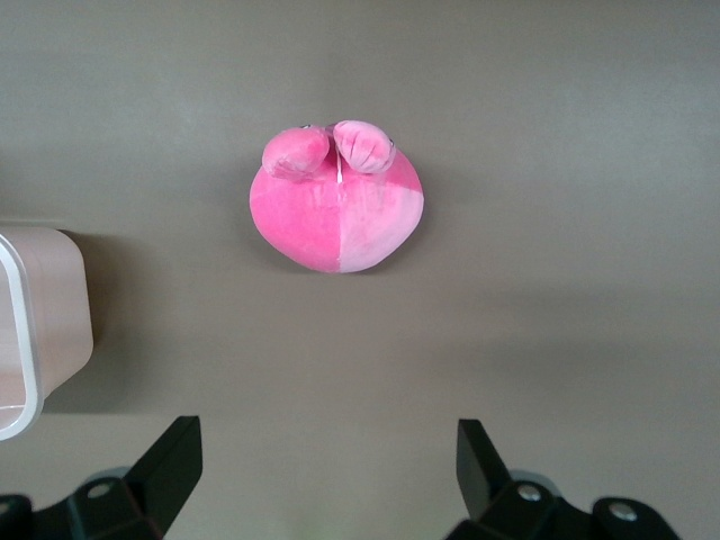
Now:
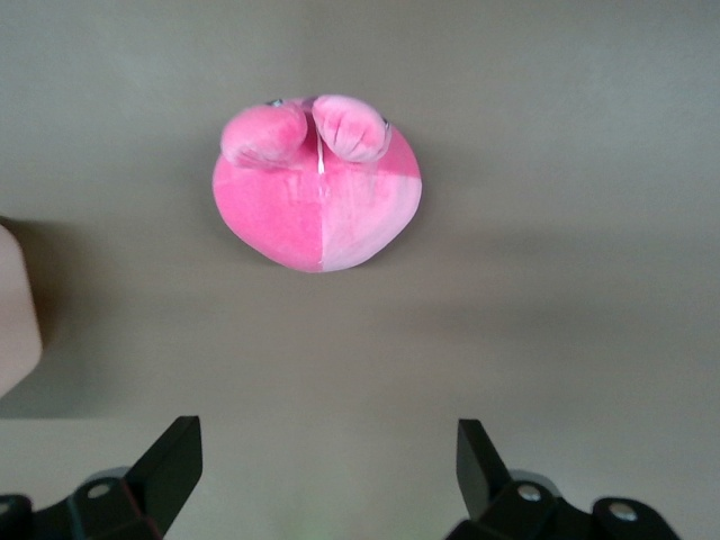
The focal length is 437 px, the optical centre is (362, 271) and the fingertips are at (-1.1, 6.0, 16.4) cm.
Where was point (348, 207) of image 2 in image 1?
[361, 211]
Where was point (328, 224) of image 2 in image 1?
[345, 224]
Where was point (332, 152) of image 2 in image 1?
[348, 165]
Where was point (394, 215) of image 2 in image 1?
[400, 221]
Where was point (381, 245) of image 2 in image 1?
[390, 249]
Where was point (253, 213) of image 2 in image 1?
[283, 218]
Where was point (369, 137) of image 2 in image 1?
[378, 151]
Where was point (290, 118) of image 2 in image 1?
[317, 137]
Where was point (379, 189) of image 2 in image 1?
[387, 198]
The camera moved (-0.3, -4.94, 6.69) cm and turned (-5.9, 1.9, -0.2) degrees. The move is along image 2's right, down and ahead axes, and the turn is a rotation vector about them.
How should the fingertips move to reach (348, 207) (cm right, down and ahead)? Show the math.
Same point in image 1: (361, 211)
Lens distortion: small
Without the rotation = (361, 211) rotated by (5.9, -1.9, 0.2) degrees = (347, 164)
Disparity in y = 164 - 207 = -43 px
Pixels from centre = 164 - 271 = -107 px
Depth = (focal length · move down - pixels from centre · move ahead) / disparity = (437 · (-4.94) - (-107) · 6.69) / (-43) = (-2158.78 - (-715.83)) / (-43) = -1442.95 / (-43) = 33.6 cm
Right of the camera = (x - centre x) · depth / focal length = (348 - 362) · 33.6 / 437 = -1.1 cm
Down from the camera = (y - centre y) · depth / focal length = (207 - 271) · 33.6 / 437 = -4.9 cm
Offset = (right, down, depth) - fingertips = (-1.1, -4.9, 33.6) - (-1.1, 6.0, 16.4) = (0.0, -10.9, 17.2) cm
Between the fingers? no
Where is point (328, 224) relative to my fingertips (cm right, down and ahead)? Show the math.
Same point in image 1: (345, 224)
Lens distortion: small
Without the rotation = (345, 224) rotated by (5.9, -1.9, 0.2) degrees = (330, 178)
Disparity in y = 178 - 224 = -46 px
Pixels from centre = 178 - 271 = -93 px
Depth = (focal length · move down - pixels from centre · move ahead) / disparity = (437 · (-4.94) - (-93) · 6.69) / (-46) = (-2158.78 - (-622.17)) / (-46) = -1536.61 / (-46) = 33.4 cm
Right of the camera = (x - centre x) · depth / focal length = (328 - 362) · 33.4 / 437 = -2.6 cm
Down from the camera = (y - centre y) · depth / focal length = (224 - 271) · 33.4 / 437 = -3.6 cm
Offset = (right, down, depth) - fingertips = (-2.6, -3.6, 33.4) - (-1.1, 6.0, 16.4) = (-1.5, -9.6, 17.0) cm
Between the fingers? no
